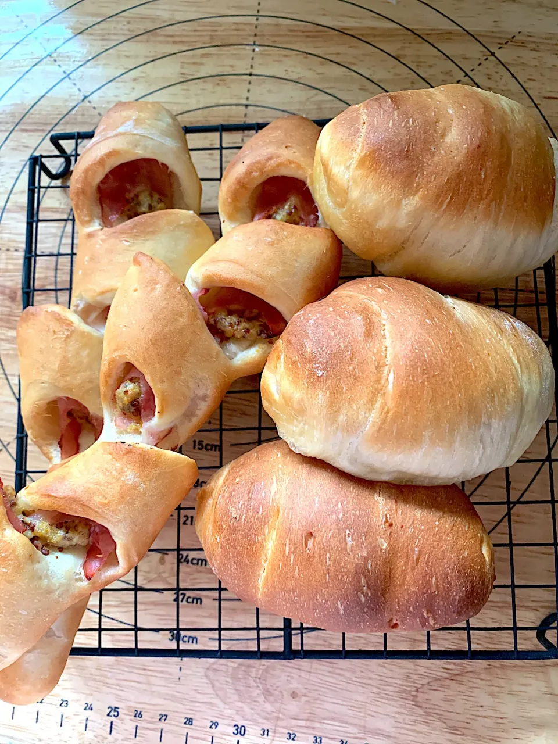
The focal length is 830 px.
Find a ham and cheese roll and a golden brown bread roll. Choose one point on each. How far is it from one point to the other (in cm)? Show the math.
Ham and cheese roll: pixel (158, 360), depth ≈ 30.3 cm
Golden brown bread roll: pixel (343, 544), depth ≈ 29.1 cm
Gap across the image ≈ 9.3 cm
Depth gap = 30.3 - 29.1 = 1.2 cm
Straight-line distance = sqrt(gap across the image^2 + depth gap^2) = sqrt(9.3^2 + 1.2^2) = 9.4 cm
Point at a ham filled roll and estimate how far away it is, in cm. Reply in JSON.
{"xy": [262, 285], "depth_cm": 31.2}
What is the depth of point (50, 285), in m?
0.391
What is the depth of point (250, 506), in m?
0.304
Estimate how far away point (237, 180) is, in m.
0.335
